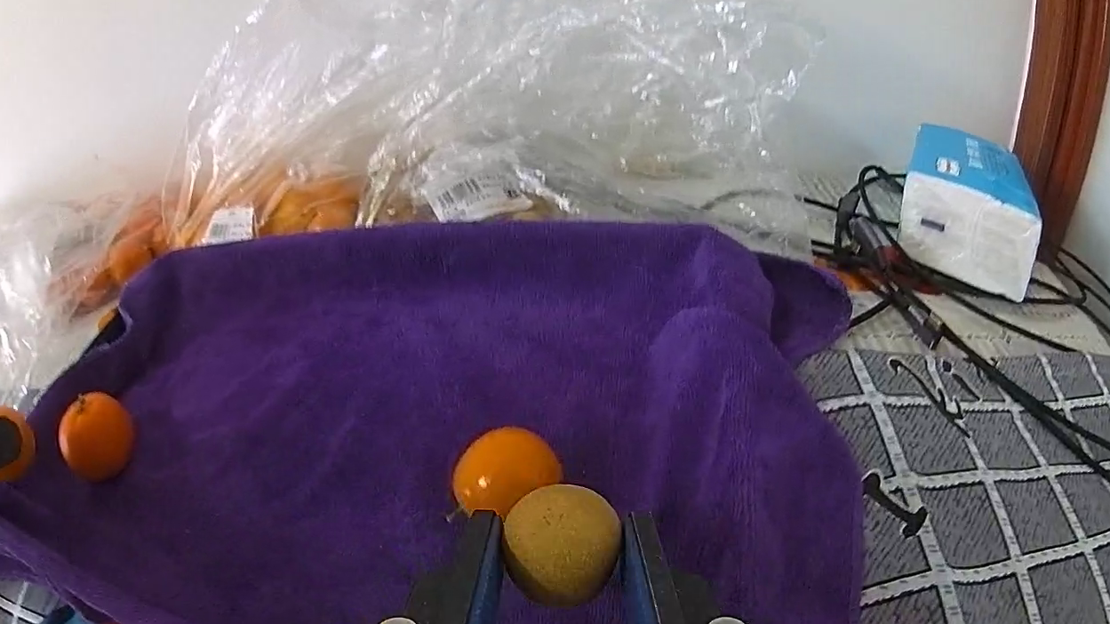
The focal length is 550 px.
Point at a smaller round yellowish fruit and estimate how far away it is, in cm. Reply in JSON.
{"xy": [562, 531], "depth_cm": 10.8}
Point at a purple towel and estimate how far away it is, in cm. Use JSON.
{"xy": [307, 387], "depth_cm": 22.5}
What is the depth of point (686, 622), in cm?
8.2
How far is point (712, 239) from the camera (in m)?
0.221
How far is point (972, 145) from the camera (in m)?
0.270
